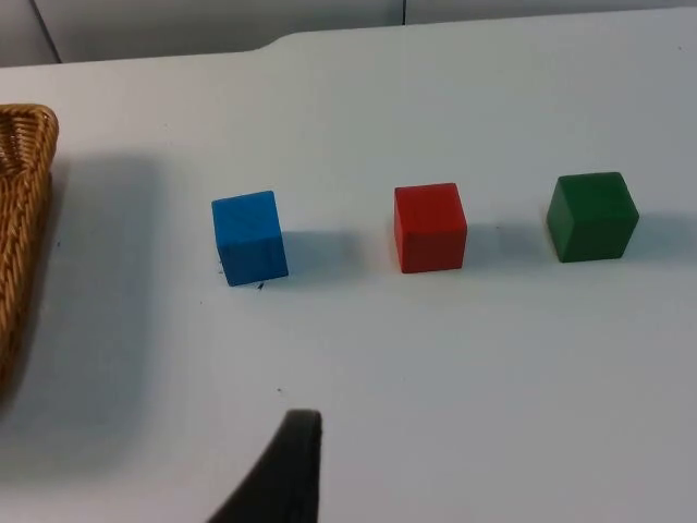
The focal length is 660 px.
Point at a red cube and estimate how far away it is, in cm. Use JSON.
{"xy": [429, 226], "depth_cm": 48.7}
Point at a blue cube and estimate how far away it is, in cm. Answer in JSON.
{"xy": [248, 238], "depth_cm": 48.8}
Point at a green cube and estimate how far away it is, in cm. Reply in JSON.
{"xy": [591, 215], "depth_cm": 48.4}
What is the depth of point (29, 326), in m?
0.505
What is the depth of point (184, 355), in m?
0.484
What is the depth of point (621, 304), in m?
0.496
